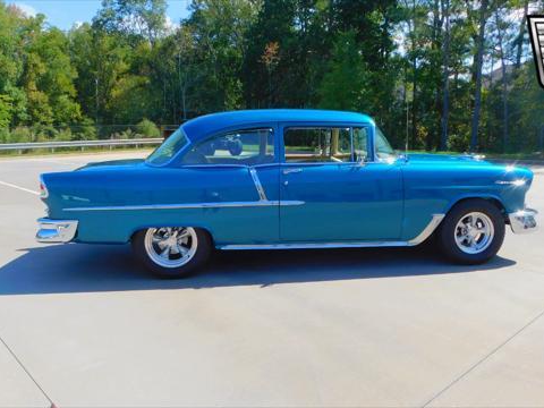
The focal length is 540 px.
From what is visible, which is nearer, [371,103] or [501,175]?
[501,175]

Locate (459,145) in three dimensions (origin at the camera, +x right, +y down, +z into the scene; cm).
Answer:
(1209, -376, 3483)

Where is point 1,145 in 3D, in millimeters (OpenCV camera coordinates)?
(-12910, -2787, 25710)

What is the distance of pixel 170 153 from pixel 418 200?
8.20ft

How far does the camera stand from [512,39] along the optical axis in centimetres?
2870

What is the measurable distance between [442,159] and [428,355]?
3.03m

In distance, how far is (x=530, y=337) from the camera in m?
3.79

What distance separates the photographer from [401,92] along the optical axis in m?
33.8

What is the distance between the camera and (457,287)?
16.0 ft

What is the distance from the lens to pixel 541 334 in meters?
3.83

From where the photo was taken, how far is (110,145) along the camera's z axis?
3085 cm

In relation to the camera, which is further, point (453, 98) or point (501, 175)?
point (453, 98)

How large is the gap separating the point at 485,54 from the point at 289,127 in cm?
2803

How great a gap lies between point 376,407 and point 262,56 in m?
40.7

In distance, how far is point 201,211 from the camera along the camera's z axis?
5067 mm

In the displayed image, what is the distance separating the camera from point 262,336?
3.85m

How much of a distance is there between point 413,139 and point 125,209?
33.2m

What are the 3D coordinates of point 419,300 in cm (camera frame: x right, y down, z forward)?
(124, 81, 452)

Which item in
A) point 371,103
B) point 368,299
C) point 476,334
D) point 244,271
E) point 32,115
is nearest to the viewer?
point 476,334

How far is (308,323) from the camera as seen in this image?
4.06 meters

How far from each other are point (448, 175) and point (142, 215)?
9.99 ft

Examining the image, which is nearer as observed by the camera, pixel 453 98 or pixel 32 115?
pixel 453 98

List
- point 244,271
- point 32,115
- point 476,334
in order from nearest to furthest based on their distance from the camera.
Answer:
1. point 476,334
2. point 244,271
3. point 32,115
